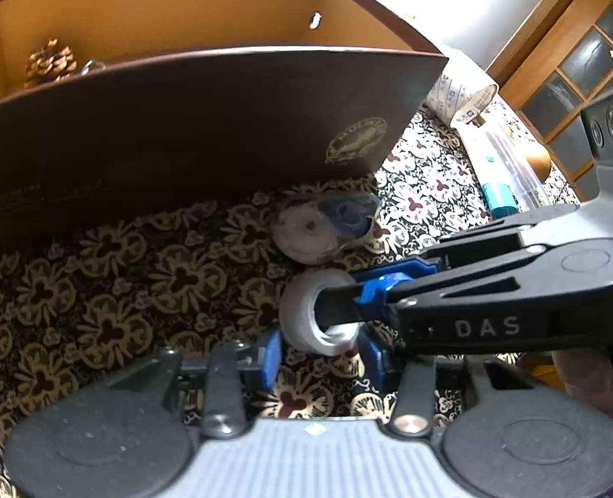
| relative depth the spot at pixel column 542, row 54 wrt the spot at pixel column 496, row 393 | 95.7 centimetres |
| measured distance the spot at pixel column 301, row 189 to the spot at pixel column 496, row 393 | 17.6 centimetres |
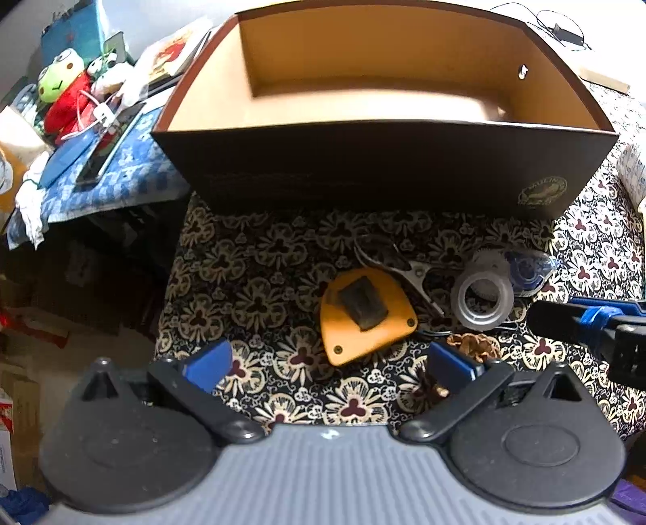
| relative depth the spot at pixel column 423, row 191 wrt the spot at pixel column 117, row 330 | -61.2 centimetres |
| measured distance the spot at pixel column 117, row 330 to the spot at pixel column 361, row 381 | 98.1 centimetres |
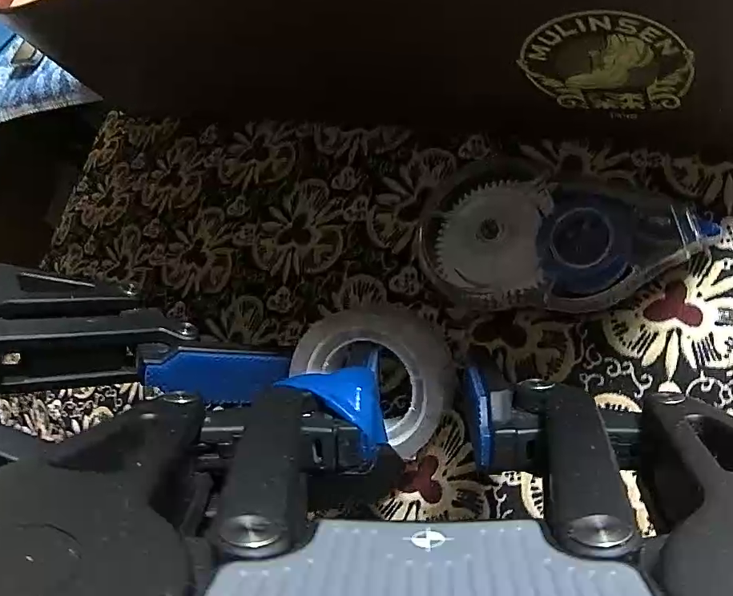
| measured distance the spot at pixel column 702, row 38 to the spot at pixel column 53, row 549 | 14.2 centimetres |
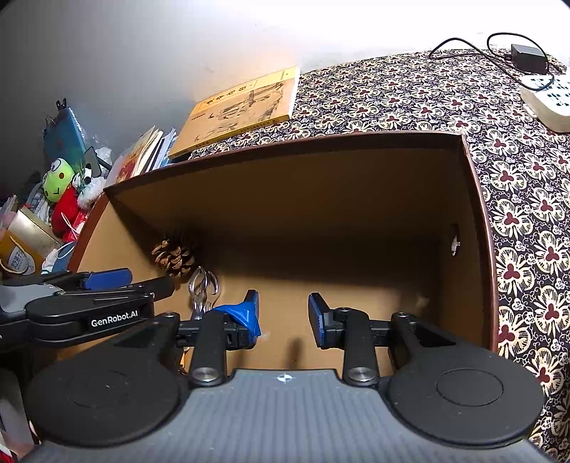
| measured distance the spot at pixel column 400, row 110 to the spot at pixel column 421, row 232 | 19.8 centimetres |
